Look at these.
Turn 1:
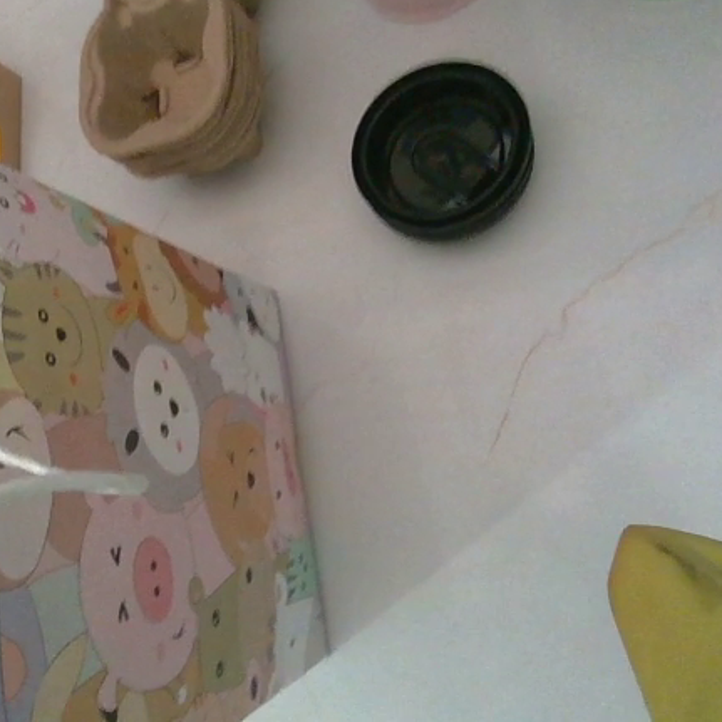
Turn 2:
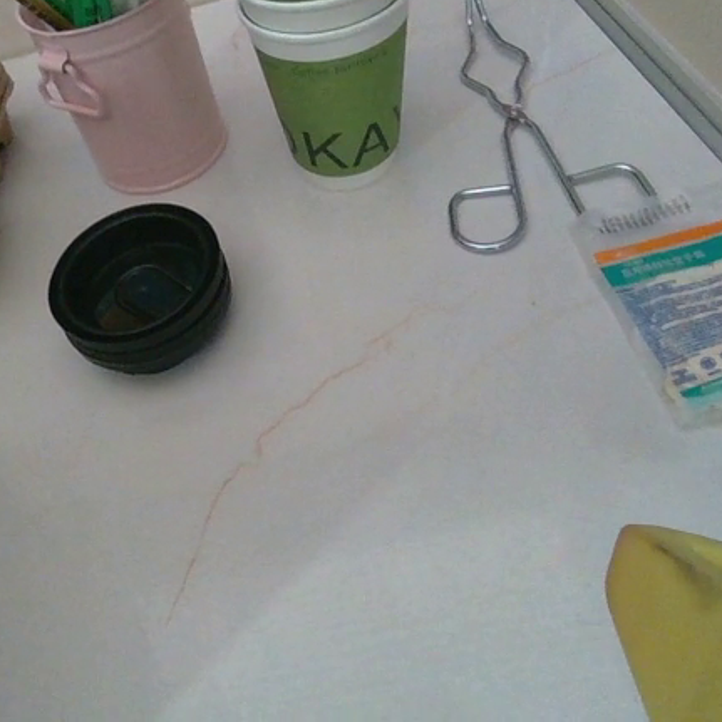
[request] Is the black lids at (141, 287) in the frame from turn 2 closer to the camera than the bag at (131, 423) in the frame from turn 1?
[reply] No.
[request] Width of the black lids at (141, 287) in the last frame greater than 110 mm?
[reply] No.
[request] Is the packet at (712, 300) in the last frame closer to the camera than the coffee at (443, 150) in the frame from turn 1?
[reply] Yes.
